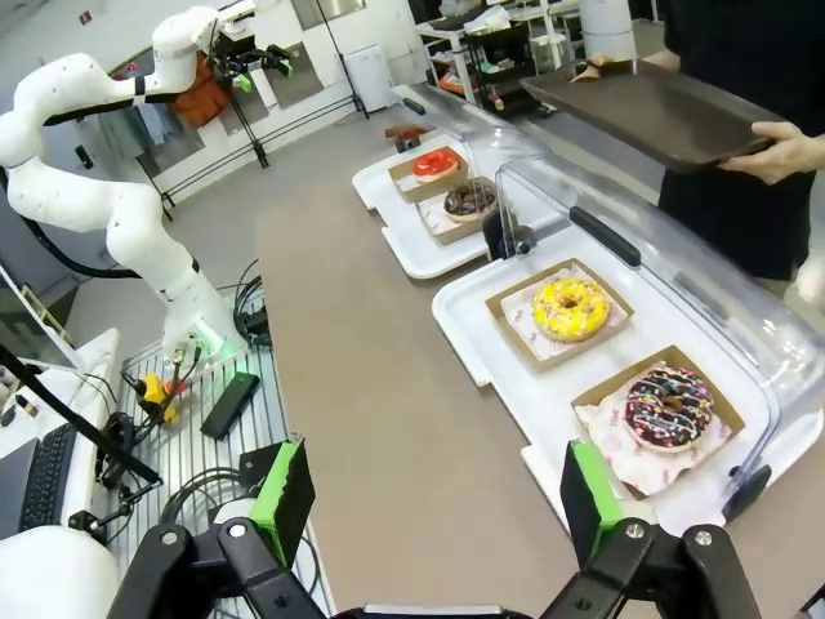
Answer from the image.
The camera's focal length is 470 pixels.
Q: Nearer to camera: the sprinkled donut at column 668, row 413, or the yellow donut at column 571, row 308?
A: the sprinkled donut
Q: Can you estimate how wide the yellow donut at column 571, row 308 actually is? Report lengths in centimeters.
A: 9.3 cm
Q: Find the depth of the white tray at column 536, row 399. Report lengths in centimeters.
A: 51.2 cm
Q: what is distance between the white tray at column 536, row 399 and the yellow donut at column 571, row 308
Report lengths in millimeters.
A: 121 mm
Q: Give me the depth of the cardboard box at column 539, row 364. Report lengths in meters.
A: 0.531 m
